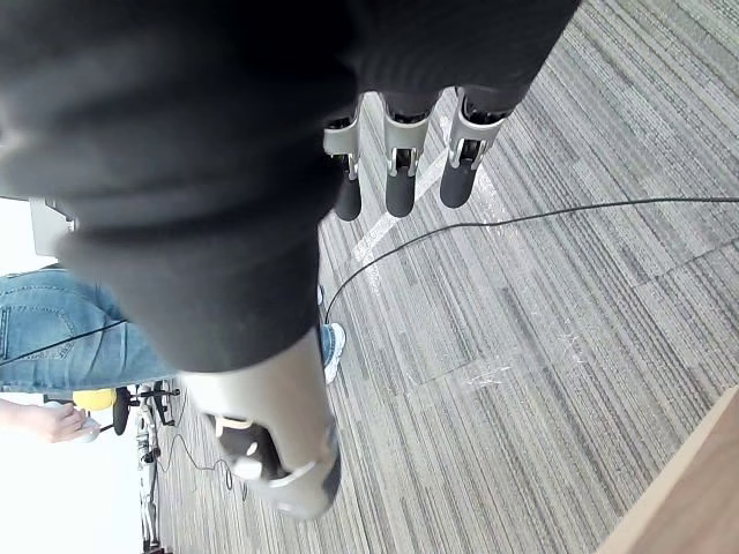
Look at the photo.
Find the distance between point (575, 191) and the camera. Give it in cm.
64.3 cm.
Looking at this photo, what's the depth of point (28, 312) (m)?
0.759 m.
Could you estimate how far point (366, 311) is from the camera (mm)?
1070 mm.
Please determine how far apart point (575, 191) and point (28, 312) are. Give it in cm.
114.3 cm.
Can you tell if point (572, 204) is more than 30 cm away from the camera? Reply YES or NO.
YES.
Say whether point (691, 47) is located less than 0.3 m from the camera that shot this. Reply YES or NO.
NO.
